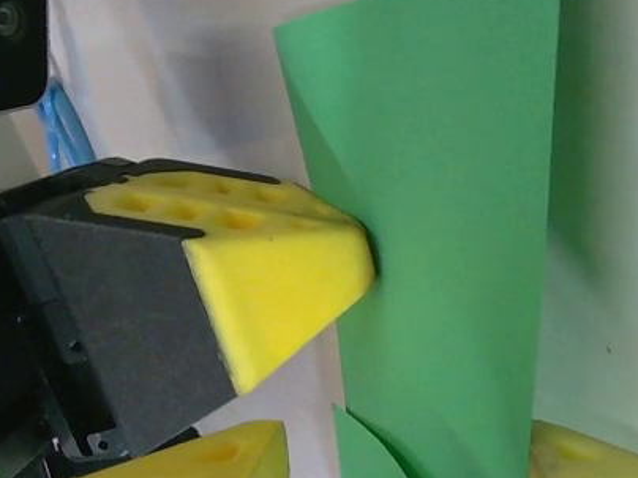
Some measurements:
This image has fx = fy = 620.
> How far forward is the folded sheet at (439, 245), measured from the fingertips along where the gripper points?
1.4 in.
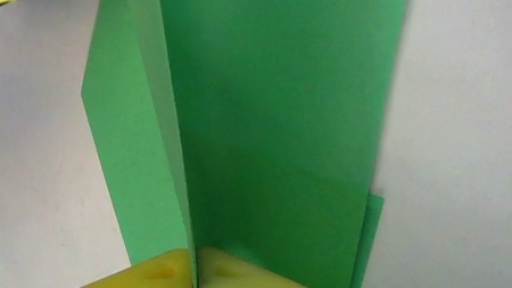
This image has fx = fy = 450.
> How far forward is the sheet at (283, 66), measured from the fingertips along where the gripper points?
1.0 in.
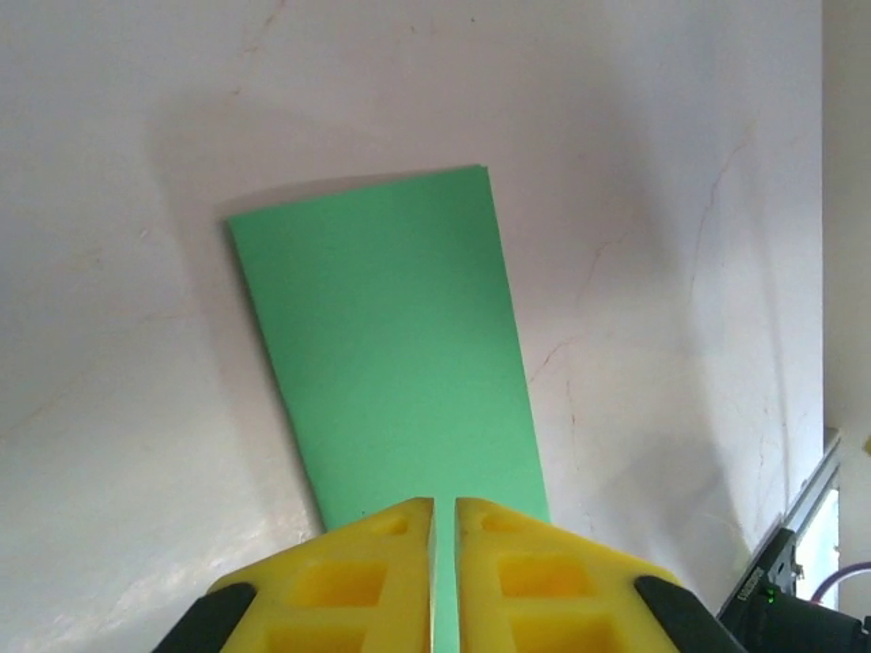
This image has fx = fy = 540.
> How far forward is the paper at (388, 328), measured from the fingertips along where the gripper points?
3.1 in.
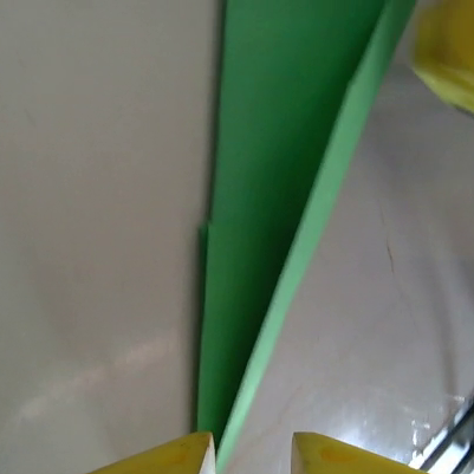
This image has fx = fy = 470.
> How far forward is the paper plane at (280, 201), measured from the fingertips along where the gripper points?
3.4 in.
